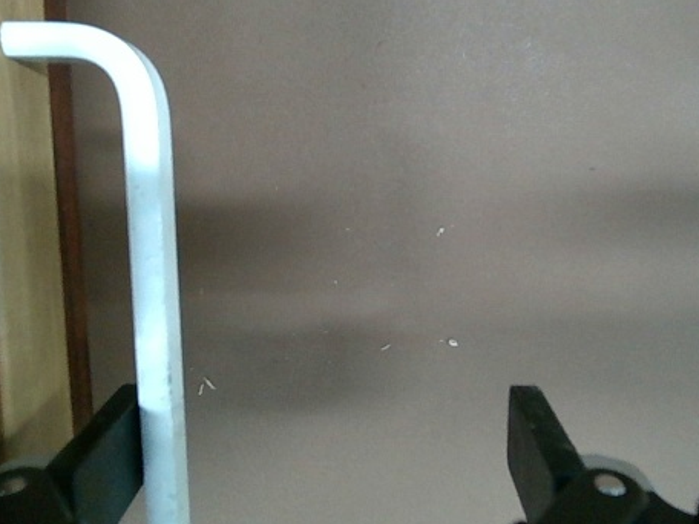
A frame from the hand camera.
- What planar nudge makes the fingers point straight at the white handle in cm? No need to be exact.
- left by 7 centimeters, up by 10 centimeters
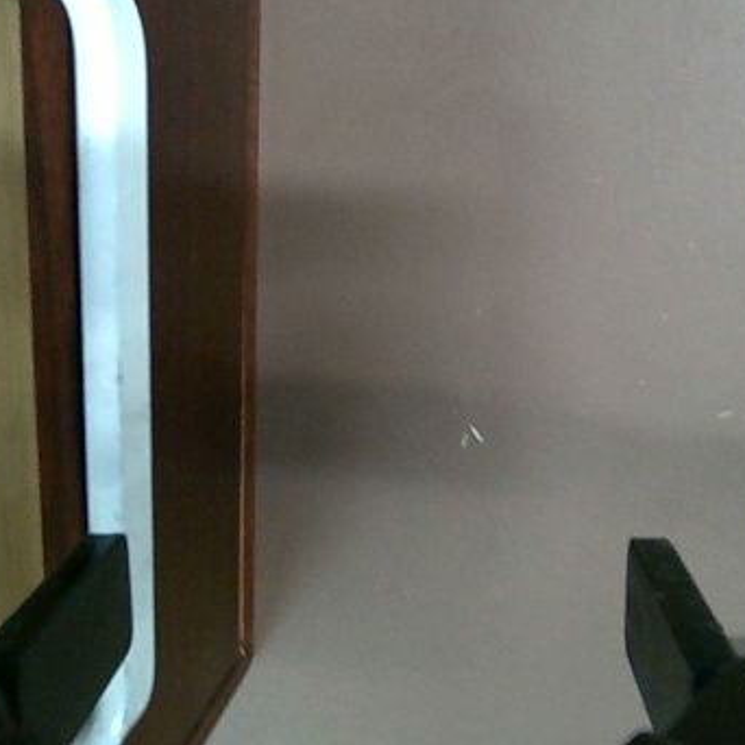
- What planar nudge makes the fingers point straight at the white handle in cm? No need to be exact.
- left by 5 centimeters, up by 10 centimeters
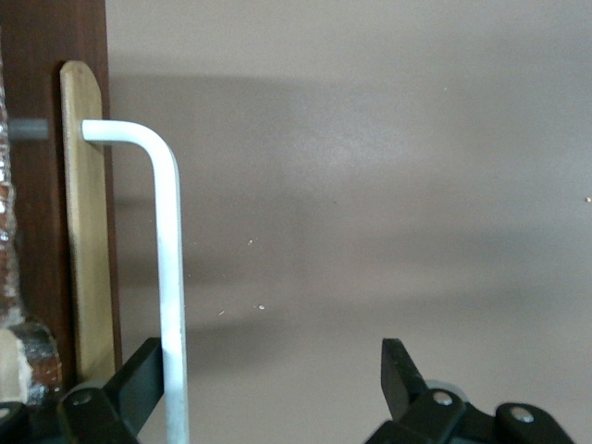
- What planar nudge makes the fingers point straight at the white handle in cm? No need to be exact.
- left by 7 centimeters, up by 10 centimeters
